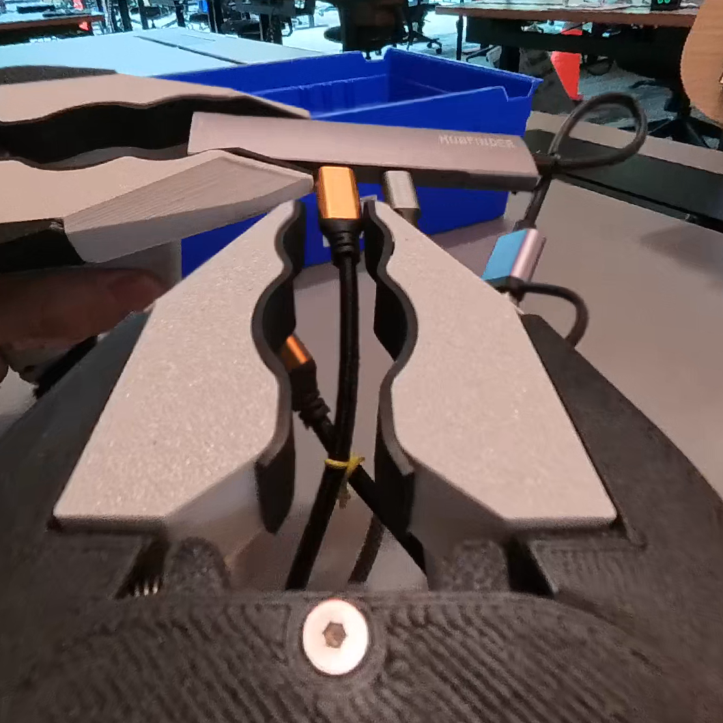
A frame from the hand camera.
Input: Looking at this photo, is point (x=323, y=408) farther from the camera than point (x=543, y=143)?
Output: nope
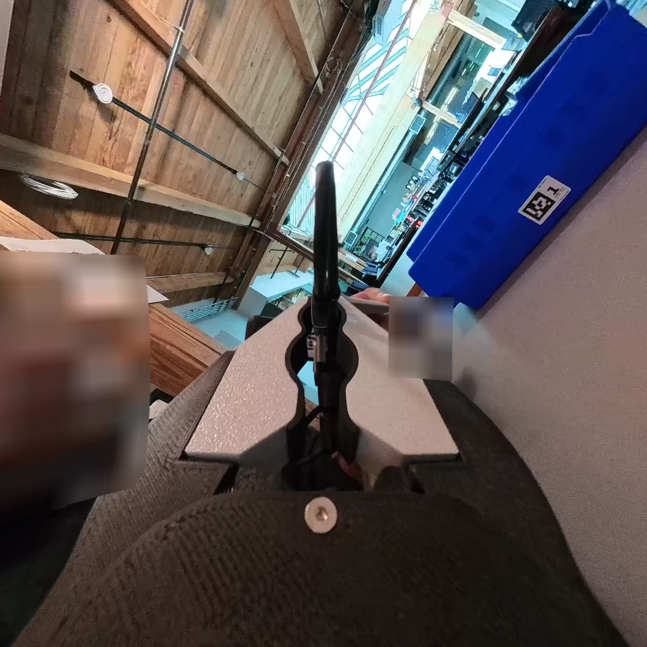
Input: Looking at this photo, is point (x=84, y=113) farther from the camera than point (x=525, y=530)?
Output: yep
